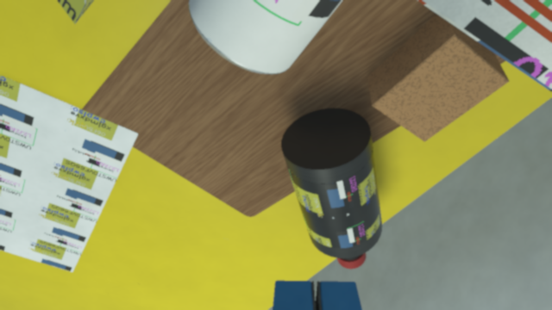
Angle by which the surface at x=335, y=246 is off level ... 13°
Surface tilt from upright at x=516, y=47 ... 90°
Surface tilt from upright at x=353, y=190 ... 62°
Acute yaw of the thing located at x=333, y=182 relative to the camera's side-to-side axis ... 76°
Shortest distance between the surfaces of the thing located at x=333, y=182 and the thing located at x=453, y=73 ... 19 millimetres
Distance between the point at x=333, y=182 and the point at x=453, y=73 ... 110 millimetres
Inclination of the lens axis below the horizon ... 45°
